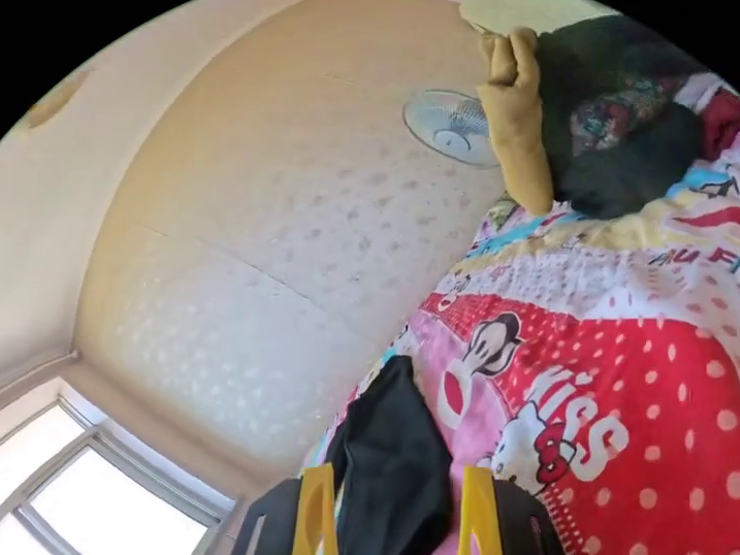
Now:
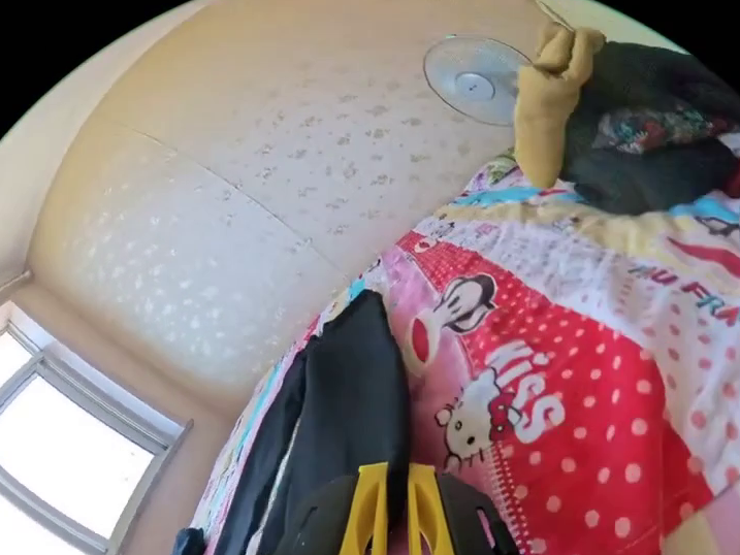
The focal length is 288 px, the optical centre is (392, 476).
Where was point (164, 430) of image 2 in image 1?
[217, 504]
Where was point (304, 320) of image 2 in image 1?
[344, 392]
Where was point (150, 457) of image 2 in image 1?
[203, 530]
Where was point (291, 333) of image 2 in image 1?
[333, 406]
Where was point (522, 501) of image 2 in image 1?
out of view
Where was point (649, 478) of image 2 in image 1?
out of view
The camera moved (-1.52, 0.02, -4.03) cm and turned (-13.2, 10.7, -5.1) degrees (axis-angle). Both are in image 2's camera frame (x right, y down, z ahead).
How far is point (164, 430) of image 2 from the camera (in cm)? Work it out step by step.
Same point in image 1: (217, 504)
Lens distortion: too large to triangulate
Estimated depth ≈ 173.2 cm
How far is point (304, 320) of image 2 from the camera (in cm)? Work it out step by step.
Same point in image 1: (344, 392)
Lens distortion: too large to triangulate
Estimated depth ≈ 162.0 cm
